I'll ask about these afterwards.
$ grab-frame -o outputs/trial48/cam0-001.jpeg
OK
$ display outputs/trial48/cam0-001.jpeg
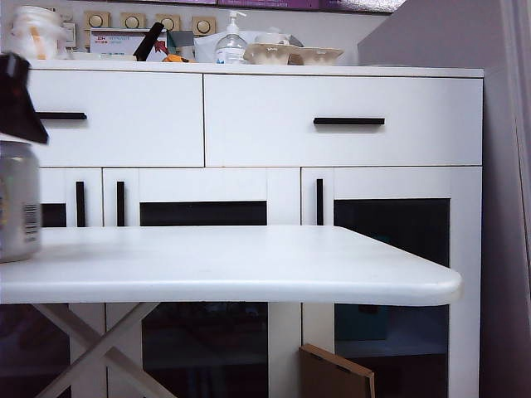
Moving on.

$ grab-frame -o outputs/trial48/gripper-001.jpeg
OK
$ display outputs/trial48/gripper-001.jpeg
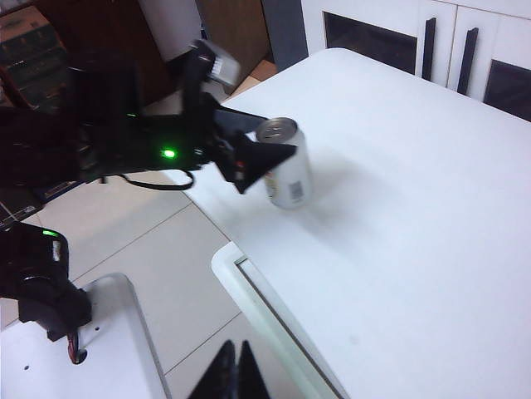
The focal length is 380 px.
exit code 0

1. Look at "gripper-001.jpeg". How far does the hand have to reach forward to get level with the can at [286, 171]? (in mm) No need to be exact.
352 mm
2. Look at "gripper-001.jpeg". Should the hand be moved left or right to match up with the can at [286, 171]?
Right
